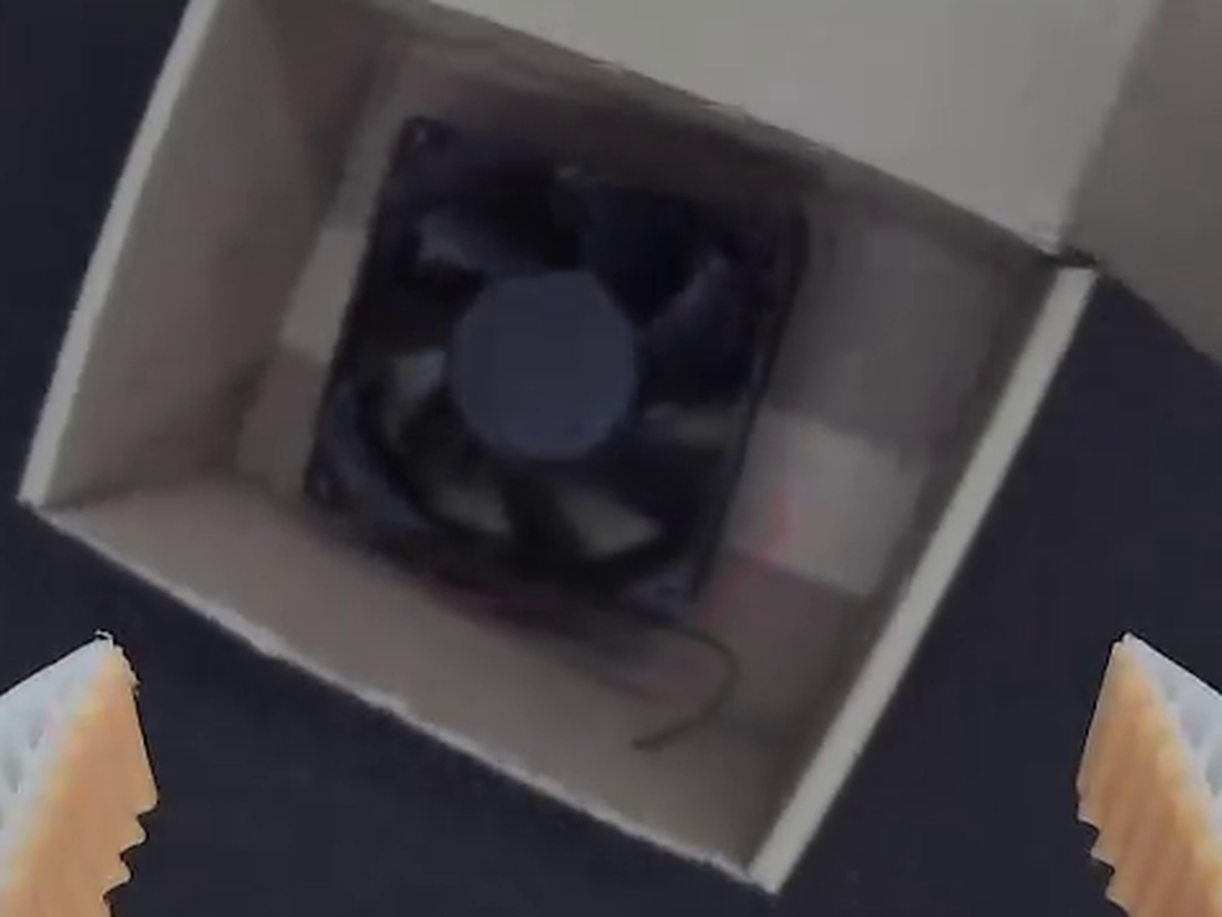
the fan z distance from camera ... 30 cm.
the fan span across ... 9 cm.
